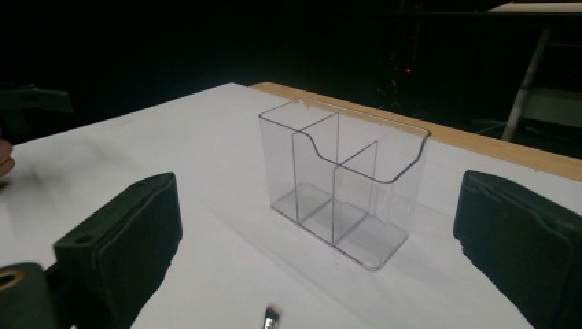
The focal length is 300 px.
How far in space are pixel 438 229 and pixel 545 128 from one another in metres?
2.015

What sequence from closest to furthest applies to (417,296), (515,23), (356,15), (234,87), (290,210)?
(417,296) < (290,210) < (234,87) < (515,23) < (356,15)

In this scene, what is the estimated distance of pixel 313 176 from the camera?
23.6cm

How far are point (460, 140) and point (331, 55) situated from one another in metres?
1.385

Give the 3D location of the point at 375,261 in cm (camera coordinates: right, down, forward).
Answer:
(6.6, 7.4, 23.0)

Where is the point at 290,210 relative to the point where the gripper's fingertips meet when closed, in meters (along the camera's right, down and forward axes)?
(-0.009, 0.035, 0.173)

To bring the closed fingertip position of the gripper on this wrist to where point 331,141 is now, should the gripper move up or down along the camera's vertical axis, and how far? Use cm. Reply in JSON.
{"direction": "up", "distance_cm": 3.0}

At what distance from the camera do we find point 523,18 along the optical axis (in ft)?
2.787

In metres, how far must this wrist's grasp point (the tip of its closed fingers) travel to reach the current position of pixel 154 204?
0.057

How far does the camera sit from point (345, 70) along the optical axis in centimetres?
170.4

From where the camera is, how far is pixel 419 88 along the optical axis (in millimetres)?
2041

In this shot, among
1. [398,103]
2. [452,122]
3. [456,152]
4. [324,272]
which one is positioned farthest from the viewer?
[398,103]

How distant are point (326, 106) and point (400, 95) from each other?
1.926 metres

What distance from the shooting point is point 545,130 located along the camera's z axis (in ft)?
5.691

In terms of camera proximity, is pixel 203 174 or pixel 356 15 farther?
pixel 356 15

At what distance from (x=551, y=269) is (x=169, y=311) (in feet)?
0.745

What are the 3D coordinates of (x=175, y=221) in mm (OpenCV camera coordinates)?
(-34, 16, 87)

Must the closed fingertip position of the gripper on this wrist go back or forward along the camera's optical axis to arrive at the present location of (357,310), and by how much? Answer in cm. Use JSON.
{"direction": "forward", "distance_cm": 9.8}

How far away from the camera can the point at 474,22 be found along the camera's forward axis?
926 millimetres

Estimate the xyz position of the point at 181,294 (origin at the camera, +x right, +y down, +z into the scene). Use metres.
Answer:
(-0.083, 0.100, 0.229)

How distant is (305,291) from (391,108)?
6.263 ft

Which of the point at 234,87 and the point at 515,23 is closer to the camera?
the point at 234,87

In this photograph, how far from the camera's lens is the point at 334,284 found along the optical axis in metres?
0.229

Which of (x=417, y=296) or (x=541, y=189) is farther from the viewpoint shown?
(x=541, y=189)

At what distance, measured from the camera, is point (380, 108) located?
1.872 meters

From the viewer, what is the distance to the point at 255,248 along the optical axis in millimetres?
265

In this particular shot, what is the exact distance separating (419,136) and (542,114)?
1.562 meters
